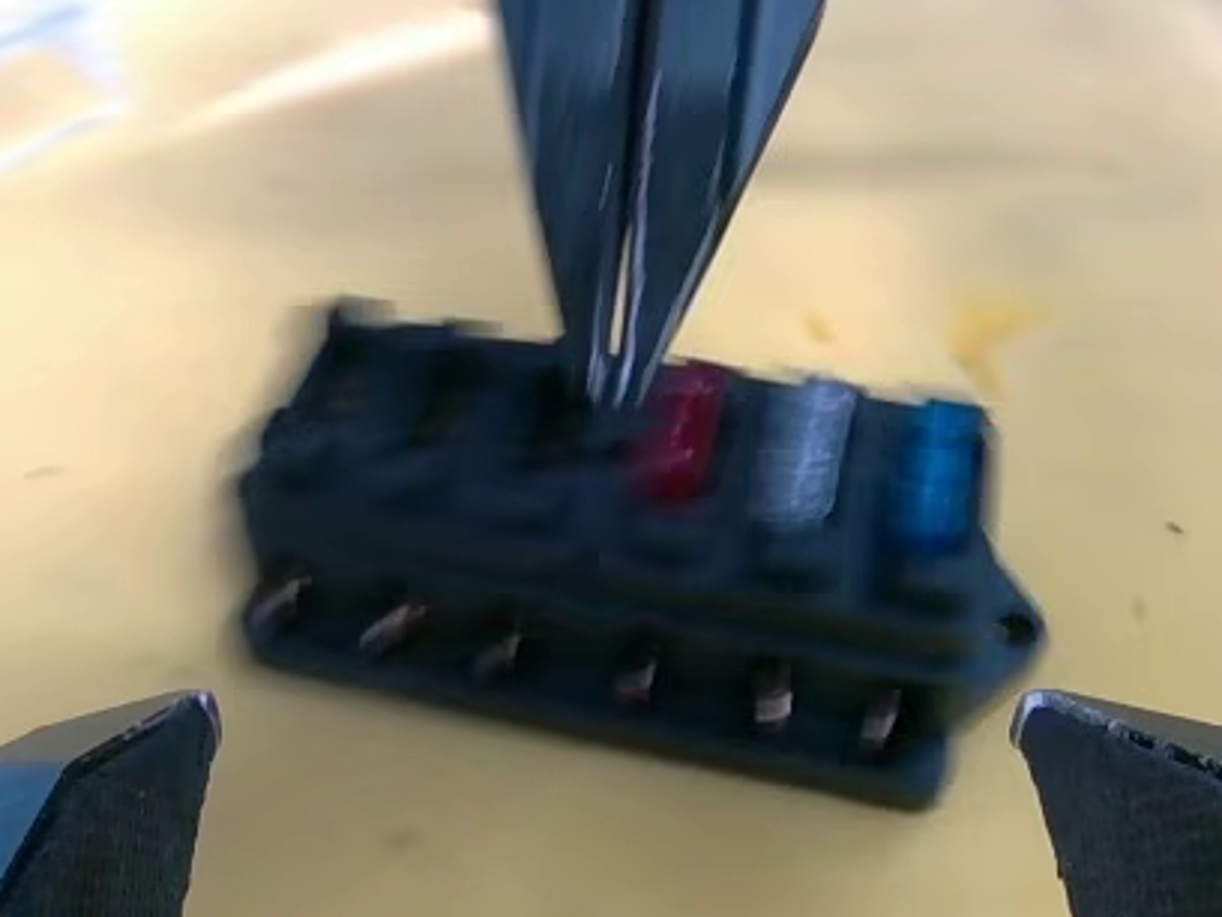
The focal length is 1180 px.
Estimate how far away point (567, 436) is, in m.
0.153
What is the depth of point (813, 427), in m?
0.150
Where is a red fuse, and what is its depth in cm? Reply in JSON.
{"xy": [684, 433], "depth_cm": 14.9}
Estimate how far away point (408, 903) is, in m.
0.145
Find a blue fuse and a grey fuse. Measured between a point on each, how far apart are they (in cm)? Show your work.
Blue fuse: at (929, 471), depth ≈ 14.3 cm
Grey fuse: at (813, 457), depth ≈ 14.7 cm
Difference across the image ≈ 1.3 cm
Depth difference = 14.7 − 14.3 = 0.4 cm
Straight-line distance = √(difference across the image² + depth difference²) = √(1.3² + 0.4²) = 1.4 cm
